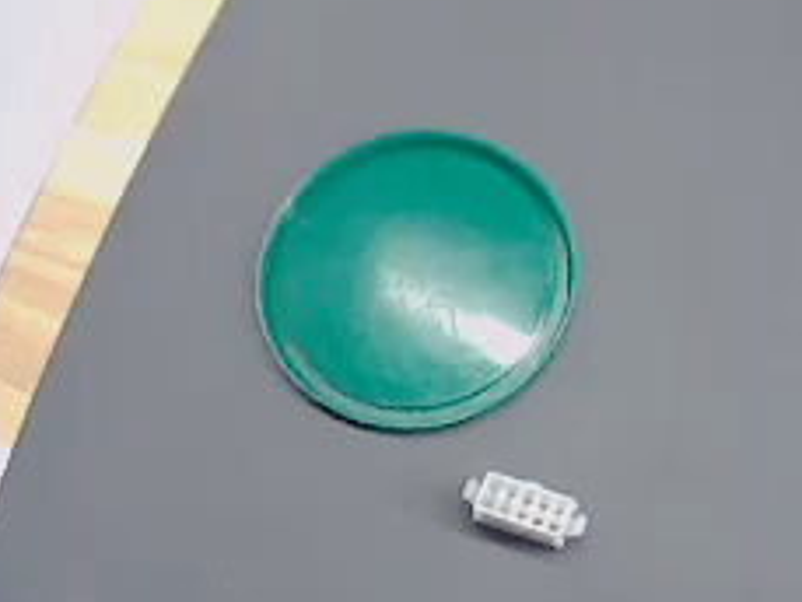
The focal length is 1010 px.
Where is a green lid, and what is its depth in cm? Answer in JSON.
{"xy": [422, 278], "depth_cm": 27.5}
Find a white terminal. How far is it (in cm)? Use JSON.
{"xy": [523, 512], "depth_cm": 23.1}
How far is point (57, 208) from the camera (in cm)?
30.9
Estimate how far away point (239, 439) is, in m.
0.27
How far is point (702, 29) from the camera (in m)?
0.30
